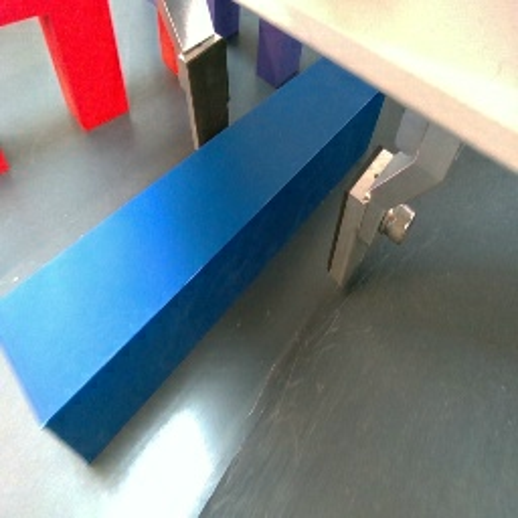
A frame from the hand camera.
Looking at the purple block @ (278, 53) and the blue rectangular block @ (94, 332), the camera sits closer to the blue rectangular block.
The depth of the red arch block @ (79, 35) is 0.166 m.
